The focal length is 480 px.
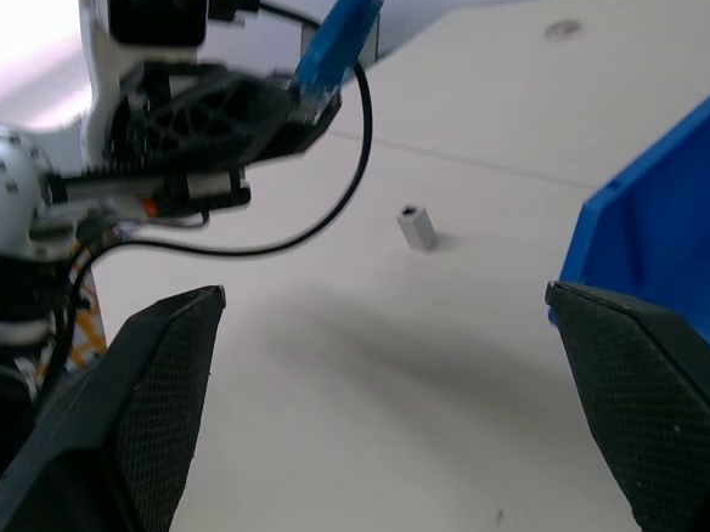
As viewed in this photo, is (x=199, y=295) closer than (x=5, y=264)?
Yes

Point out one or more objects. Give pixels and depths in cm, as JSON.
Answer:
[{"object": "white coupler", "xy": [416, 226], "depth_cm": 38.4}]

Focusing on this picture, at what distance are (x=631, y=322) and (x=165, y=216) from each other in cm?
16.7

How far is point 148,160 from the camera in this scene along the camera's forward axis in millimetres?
169

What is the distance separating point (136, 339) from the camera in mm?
72

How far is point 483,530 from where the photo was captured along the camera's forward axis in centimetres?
21.8

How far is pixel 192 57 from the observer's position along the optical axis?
187mm

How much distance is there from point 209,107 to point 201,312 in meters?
0.10

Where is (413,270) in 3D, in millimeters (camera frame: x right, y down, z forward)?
(46, 3, 380)

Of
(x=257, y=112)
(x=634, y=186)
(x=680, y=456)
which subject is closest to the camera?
(x=680, y=456)

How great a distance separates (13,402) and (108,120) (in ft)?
0.65

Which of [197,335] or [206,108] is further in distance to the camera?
[206,108]

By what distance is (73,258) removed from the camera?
279mm

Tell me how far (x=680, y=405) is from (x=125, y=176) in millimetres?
175

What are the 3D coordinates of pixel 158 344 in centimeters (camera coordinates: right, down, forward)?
(-2.8, 1.1, 6.8)

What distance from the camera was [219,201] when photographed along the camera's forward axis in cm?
18.7

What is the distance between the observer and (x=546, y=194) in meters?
0.38

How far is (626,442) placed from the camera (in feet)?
0.25
